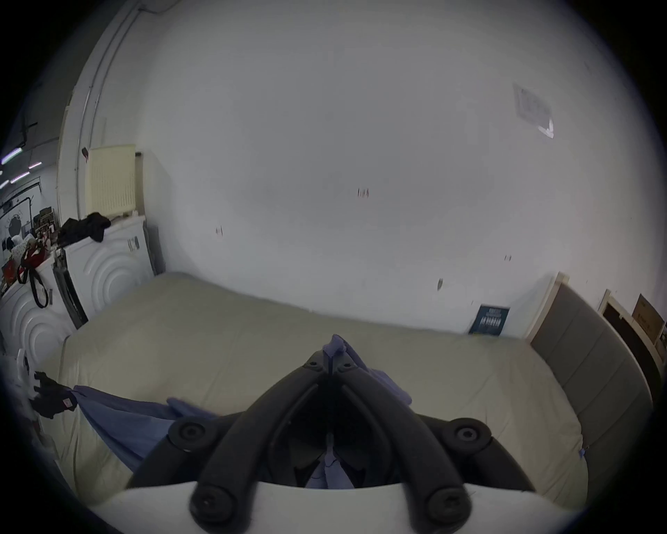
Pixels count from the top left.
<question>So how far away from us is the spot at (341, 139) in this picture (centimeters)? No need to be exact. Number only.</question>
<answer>57</answer>
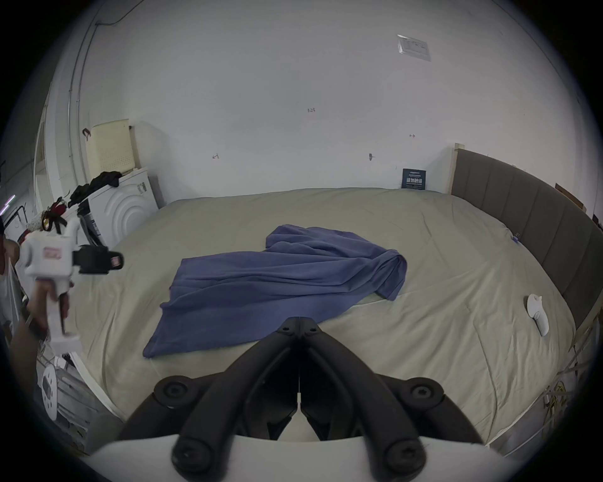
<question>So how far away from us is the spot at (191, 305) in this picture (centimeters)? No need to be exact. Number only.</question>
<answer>33</answer>
